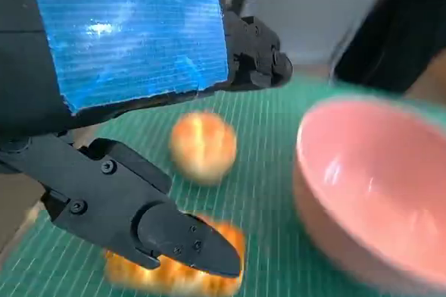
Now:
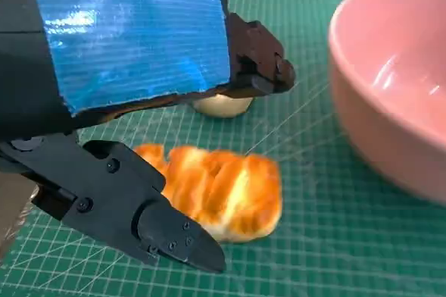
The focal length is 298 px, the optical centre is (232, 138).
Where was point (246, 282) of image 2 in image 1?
out of view
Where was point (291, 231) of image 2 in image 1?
[247, 294]
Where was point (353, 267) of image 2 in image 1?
out of view
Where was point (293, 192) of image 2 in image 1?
[252, 259]
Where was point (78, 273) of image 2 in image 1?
out of view
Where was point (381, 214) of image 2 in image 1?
[319, 286]
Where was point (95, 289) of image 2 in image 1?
out of view
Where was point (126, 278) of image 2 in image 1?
out of view
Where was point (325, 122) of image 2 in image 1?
[283, 200]
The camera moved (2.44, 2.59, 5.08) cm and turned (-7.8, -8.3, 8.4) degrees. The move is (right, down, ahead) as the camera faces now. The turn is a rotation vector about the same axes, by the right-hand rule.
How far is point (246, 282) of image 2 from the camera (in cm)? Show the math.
Match in image 1: out of view, so can't triangulate
Depth by eye ~ 18.4 cm
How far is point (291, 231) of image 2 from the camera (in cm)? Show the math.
Match in image 1: (247, 294)
Lens distortion: small
Without the rotation = (247, 294) rotated by (7.8, 8.3, -8.4) degrees = (308, 242)
Shift in x = 308 - 291 = 17 px
Pixels from centre = 308 - 232 = 76 px
Depth = (focal length * move right - pixels from centre * move ahead) / shift = (298 * 2.44 - 76 * 5.08) / 17 = (727.12 - 386.08) / 17 = 341.04 / 17 = 20.1 cm
